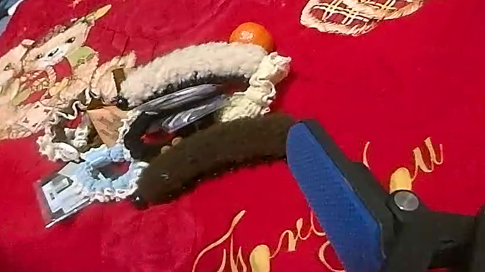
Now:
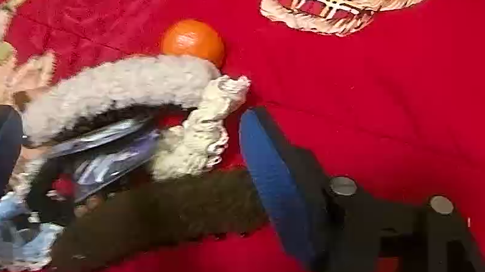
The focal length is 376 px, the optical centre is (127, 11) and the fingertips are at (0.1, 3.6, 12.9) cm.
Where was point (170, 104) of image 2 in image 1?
[235, 75]
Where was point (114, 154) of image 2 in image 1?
[195, 107]
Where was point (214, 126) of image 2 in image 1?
[267, 83]
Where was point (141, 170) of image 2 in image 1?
[212, 117]
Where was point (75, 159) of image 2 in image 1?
[163, 113]
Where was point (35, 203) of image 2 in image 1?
[129, 146]
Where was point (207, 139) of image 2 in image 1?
[262, 92]
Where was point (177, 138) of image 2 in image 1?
[239, 97]
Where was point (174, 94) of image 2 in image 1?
[239, 67]
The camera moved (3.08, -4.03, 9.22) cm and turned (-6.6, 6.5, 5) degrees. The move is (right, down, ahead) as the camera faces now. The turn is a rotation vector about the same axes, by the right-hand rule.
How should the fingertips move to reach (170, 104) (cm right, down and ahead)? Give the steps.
In image 1: (235, 75)
Lens distortion: small
Corrected for the turn = (235, 75) rotated by (6.6, -6.5, -5) degrees = (192, 23)
Shift in y = 23 − 104 = -81 px
Pixels from centre = 23 − 11 = 12 px
Depth = (focal length × move down − pixels from centre × move ahead) ÷ shift = (376 × (-4.03) − 12 × 9.22) ÷ (-81) = (-1515.28 − 110.64) ÷ (-81) = -1625.92 ÷ (-81) = 20.1 cm
Right of the camera ≈ 2.4 cm
Down from the camera ≈ 5.1 cm
Offset = (right, down, depth) − fingertips = (2.4, 5.1, 20.1) − (0.1, 3.6, 12.9) = (2.3, 1.5, 7.2) cm
Would the fingertips close on that exact spot? no
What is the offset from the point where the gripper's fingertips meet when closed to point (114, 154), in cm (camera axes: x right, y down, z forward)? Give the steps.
In image 1: (195, 107)
Lens distortion: small
Corrected for the turn = (195, 107) rotated by (6.6, -6.5, -5) degrees = (157, 57)
Shift in y = 57 − 154 = -97 px
Pixels from centre = 57 − 11 = 46 px
Depth = (focal length × move down − pixels from centre × move ahead) ÷ shift = (376 × (-4.03) − 46 × 9.22) ÷ (-97) = (-1515.28 − 424.12) ÷ (-97) = -1939.4 ÷ (-97) = 20.0 cm
Right of the camera ≈ -0.7 cm
Down from the camera ≈ 8.0 cm
Offset = (right, down, depth) − fingertips = (-0.7, 8.0, 20.0) − (0.1, 3.6, 12.9) = (-0.8, 4.4, 7.1) cm
Would the fingertips close on that exact spot? no
